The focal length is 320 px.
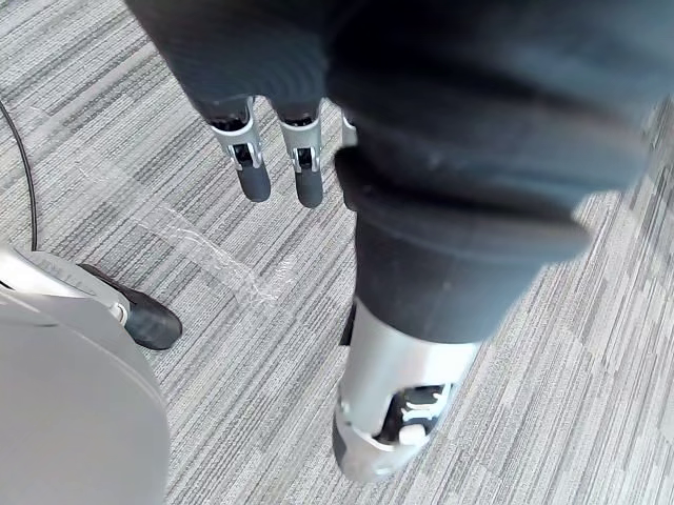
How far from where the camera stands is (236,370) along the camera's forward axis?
1.876 ft

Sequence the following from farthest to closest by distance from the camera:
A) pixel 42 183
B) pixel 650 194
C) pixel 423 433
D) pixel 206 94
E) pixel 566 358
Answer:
pixel 650 194 > pixel 566 358 > pixel 42 183 > pixel 423 433 > pixel 206 94

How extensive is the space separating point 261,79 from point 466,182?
0.044 meters

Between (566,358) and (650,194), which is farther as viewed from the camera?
(650,194)

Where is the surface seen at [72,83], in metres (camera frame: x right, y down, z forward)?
(-0.449, -0.293, 0.519)

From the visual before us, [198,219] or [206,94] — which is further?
[198,219]

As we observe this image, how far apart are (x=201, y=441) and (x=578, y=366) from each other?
1052 millimetres

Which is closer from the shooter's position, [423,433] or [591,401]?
[423,433]

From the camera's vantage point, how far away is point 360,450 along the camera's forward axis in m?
0.133

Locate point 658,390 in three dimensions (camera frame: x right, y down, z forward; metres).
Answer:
(1.162, 0.478, 1.199)

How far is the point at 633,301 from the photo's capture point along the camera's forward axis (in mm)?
1162

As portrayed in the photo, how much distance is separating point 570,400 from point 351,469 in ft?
3.565

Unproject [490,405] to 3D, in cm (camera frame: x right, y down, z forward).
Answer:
(35.6, 35.6, 80.8)

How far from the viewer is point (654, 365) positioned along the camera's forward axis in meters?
1.197

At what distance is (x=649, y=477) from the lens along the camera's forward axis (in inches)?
44.57

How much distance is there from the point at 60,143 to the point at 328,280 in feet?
1.628

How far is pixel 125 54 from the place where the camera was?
1.817 ft

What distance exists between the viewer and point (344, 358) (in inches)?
26.06

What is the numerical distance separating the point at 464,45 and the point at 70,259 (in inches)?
25.00

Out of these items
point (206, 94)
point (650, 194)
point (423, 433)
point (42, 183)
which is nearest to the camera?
point (206, 94)

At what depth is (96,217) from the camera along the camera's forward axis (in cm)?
51.4

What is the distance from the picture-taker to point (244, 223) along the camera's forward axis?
60.6 cm

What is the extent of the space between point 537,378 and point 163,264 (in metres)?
0.963
